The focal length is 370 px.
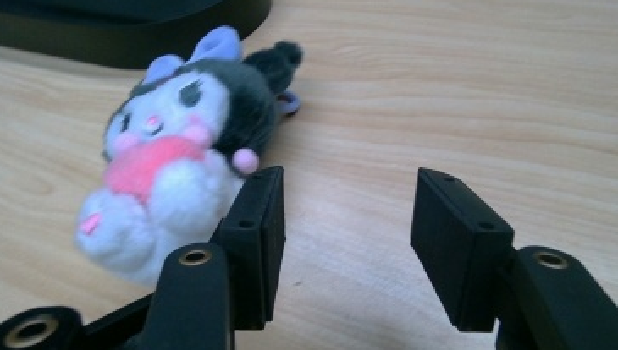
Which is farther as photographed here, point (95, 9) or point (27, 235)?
point (95, 9)

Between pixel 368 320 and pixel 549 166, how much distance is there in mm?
111

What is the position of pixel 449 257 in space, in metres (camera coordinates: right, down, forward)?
(0.032, 0.019, 0.083)

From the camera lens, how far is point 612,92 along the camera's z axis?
192 mm

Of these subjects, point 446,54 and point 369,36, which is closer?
point 446,54

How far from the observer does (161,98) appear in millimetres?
140

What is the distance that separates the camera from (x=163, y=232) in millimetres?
110

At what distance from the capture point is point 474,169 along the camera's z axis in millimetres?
168

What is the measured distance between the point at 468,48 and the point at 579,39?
0.225 feet

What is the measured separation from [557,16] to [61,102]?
326 millimetres

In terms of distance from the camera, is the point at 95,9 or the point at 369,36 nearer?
the point at 369,36

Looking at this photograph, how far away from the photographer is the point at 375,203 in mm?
160

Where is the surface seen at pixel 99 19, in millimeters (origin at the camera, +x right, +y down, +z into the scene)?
(-164, -122, 293)

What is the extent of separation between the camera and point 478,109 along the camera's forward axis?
19.3cm

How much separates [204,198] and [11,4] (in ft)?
1.150

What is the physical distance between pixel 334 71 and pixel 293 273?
0.132 m

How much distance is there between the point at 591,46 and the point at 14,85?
36.8 centimetres

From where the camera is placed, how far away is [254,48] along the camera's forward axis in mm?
250

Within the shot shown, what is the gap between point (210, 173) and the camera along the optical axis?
11.0 centimetres

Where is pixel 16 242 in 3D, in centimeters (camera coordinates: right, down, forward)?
(-13.2, 3.1, 16.6)

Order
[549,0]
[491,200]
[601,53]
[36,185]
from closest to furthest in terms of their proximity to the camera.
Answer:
[491,200] < [36,185] < [601,53] < [549,0]

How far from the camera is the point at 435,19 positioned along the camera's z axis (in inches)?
9.99

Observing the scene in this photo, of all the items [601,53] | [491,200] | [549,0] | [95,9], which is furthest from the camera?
[95,9]
